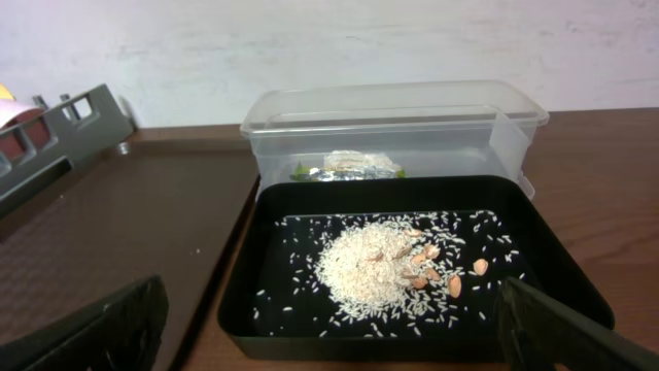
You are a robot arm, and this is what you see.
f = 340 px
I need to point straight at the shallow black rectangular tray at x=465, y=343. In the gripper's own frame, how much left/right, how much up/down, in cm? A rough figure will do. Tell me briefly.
It's 9 centimetres to the right and 11 centimetres down.
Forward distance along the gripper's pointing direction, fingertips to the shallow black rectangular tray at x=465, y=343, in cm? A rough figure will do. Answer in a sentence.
The forward distance from the fingertips along the approach axis to the shallow black rectangular tray at x=465, y=343 is 8 centimetres.
